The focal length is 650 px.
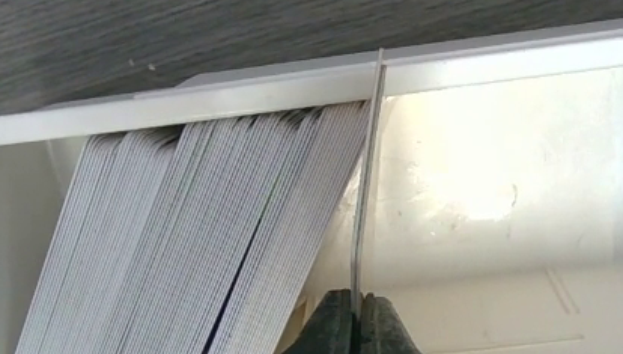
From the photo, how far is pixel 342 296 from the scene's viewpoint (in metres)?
0.138

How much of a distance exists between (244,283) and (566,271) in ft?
0.388

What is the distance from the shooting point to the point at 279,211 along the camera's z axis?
168mm

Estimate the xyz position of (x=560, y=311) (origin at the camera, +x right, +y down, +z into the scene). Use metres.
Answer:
(0.080, 0.043, 0.201)

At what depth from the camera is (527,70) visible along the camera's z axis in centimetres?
14.9

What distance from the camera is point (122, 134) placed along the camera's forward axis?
166 mm

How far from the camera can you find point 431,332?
0.668 feet

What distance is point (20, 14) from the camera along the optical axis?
0.217 metres

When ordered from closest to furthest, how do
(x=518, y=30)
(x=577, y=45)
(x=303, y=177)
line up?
1. (x=577, y=45)
2. (x=303, y=177)
3. (x=518, y=30)

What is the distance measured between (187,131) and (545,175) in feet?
0.397

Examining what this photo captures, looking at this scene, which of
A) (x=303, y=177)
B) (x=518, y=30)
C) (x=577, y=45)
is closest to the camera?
(x=577, y=45)

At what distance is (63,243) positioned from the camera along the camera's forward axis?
0.174 metres

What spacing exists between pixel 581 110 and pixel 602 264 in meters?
0.057

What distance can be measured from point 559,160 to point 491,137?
0.97 inches

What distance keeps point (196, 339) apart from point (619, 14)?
0.529 feet

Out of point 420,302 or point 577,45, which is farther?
point 420,302

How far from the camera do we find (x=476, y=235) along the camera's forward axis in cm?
22.4

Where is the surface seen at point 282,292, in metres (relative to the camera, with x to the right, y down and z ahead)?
(-0.008, 0.031, 0.174)

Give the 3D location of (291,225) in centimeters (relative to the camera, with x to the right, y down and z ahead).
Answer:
(-0.5, 1.3, 16.9)

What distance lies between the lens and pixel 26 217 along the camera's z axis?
0.693 ft

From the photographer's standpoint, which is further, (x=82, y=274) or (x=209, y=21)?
(x=209, y=21)

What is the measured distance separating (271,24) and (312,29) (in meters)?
0.013

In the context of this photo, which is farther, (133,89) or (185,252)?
(133,89)
